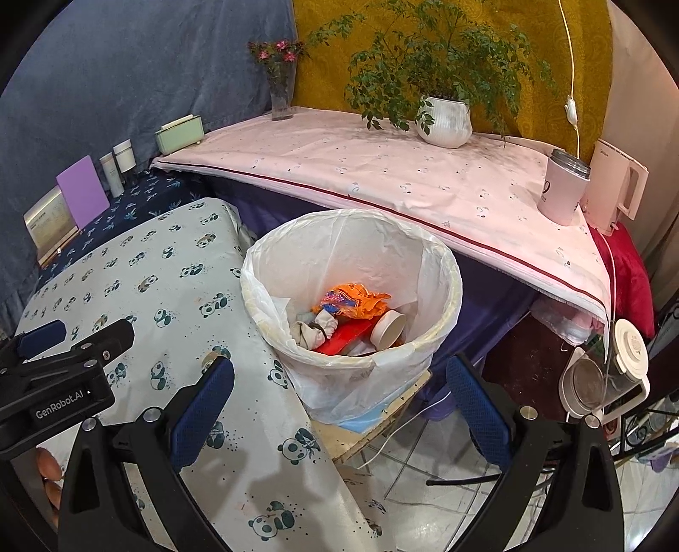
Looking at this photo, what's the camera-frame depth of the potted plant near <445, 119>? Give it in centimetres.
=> 52.8
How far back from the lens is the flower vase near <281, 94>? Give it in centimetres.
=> 90.5
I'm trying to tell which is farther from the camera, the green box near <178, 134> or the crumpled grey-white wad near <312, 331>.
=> green box
